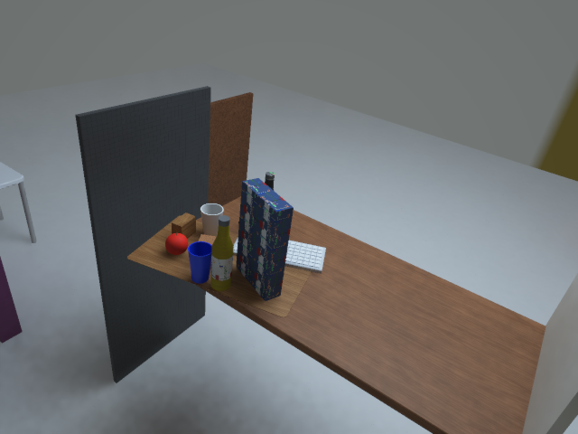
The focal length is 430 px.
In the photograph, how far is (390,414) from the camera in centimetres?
198.1

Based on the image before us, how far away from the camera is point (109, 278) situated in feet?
5.43

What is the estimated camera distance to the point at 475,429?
3.172 ft

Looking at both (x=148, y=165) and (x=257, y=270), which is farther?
(x=148, y=165)

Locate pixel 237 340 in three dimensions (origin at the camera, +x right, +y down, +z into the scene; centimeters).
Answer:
(-26.6, 64.3, 224.0)

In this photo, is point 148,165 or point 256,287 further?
point 148,165

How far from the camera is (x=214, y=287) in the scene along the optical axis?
124.2 centimetres

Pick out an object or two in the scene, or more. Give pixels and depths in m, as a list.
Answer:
- cup (210,220): 1.414 m
- block (184,225): 1.393 m
- box (263,237): 1.154 m
- bottle (222,257): 1.178 m

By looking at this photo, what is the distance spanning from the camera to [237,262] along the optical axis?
1.32 meters

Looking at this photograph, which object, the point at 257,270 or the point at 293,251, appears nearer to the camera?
the point at 257,270

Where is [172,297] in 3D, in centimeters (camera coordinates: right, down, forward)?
(-55.3, 38.5, 204.7)

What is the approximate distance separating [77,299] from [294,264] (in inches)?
61.27

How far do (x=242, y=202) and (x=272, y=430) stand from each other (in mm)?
1151

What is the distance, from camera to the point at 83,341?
2.12 m

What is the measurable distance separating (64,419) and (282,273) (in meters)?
1.27

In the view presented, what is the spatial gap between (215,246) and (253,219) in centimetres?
12.7

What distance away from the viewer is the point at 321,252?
1.43 meters

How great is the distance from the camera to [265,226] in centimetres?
112.9
